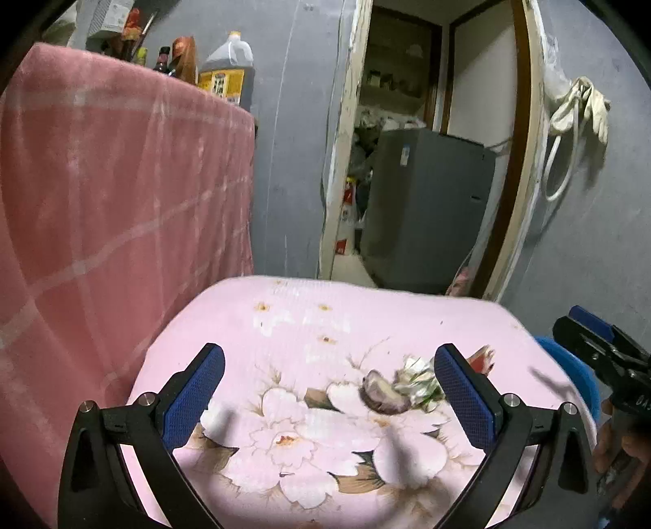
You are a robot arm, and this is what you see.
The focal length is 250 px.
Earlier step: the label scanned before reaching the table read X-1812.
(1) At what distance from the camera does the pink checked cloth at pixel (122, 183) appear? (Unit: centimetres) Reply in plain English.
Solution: It's about 12.9 cm away.
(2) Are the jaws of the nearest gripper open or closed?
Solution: They are open.
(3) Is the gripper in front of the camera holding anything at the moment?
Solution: No, there is nothing held between its jaws.
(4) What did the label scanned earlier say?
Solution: The label scanned earlier read X-1812.
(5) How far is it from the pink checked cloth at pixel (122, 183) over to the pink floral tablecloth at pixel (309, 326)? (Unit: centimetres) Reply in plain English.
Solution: Roughly 21.2 cm.
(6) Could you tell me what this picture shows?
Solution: A gripper with blue pads reaches over a pink flower-patterned cloth with a few small items on it, in a grey-walled room with a doorway, a grey appliance and a pink checked cloth.
